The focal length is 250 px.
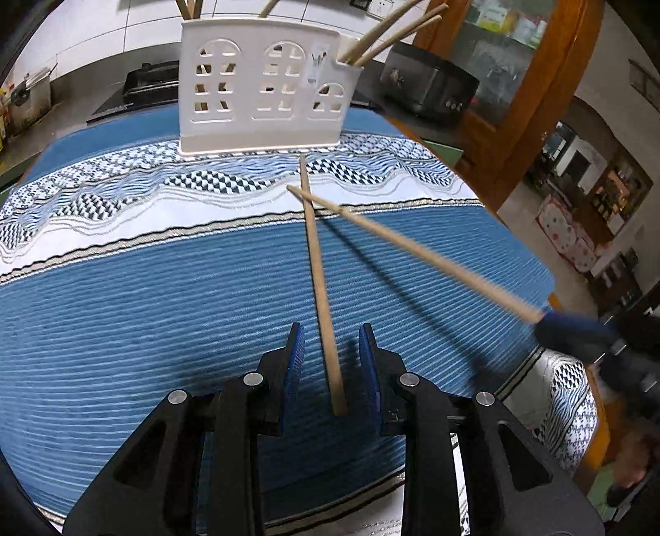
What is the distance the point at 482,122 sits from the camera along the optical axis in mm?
687

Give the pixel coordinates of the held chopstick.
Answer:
(413, 248)

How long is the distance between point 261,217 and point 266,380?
13.3 cm

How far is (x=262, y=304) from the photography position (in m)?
0.143

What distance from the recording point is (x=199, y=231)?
16.1 centimetres

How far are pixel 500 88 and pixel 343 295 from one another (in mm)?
1003

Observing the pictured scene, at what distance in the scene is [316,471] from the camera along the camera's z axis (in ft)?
0.308

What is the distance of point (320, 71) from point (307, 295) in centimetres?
21.5

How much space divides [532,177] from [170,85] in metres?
5.532

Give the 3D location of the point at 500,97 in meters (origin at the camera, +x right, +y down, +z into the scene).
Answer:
(0.611, -0.617, 0.616)

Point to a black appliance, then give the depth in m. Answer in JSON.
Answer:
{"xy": [429, 89], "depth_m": 0.590}

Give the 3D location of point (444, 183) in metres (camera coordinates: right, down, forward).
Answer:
(0.153, -0.114, 0.314)

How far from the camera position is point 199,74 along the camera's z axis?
6.02 inches

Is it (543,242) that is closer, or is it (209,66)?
(209,66)

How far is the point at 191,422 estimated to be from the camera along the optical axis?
0.060m

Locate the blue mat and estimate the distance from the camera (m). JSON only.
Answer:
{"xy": [165, 309], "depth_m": 0.122}

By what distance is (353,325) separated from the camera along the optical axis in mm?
150

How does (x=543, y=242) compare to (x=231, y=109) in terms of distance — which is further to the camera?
(x=543, y=242)

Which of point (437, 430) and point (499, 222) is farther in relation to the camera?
point (499, 222)

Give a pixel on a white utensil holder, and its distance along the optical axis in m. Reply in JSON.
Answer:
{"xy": [264, 87], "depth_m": 0.190}

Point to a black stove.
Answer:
(149, 83)

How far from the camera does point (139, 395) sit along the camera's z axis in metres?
0.089
